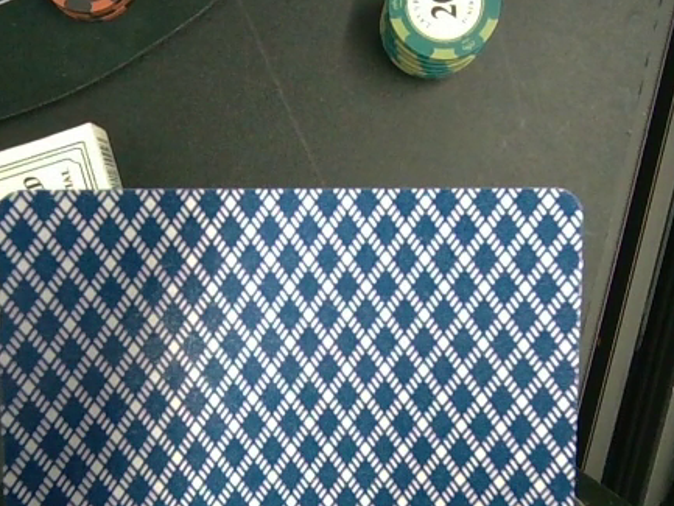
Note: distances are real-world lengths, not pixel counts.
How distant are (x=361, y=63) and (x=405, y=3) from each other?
3.3 cm

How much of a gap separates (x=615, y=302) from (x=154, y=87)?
0.208 m

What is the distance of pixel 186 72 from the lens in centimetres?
24.4

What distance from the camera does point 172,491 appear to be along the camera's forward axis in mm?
63

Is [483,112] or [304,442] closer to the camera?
[304,442]

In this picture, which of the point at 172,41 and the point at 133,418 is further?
the point at 172,41

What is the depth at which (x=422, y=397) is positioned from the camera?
0.065 metres

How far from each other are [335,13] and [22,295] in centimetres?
21.3

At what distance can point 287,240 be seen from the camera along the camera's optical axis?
64mm

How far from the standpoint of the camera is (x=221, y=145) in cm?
24.5

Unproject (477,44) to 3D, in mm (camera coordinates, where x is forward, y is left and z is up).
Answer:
(220, -49, 74)

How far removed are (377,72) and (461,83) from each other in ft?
0.111

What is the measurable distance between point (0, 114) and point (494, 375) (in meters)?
0.243

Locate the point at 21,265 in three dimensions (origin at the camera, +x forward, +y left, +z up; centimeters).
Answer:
(5.9, 3.2, -0.1)

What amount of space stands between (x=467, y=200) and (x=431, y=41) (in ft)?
0.555

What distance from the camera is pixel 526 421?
0.219ft

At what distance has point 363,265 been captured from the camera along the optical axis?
65 millimetres

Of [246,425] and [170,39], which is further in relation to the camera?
[170,39]

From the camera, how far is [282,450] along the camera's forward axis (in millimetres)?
64

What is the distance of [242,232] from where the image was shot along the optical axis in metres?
0.063

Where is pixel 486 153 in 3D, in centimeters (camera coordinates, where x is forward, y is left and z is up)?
(24.8, -5.9, 4.0)
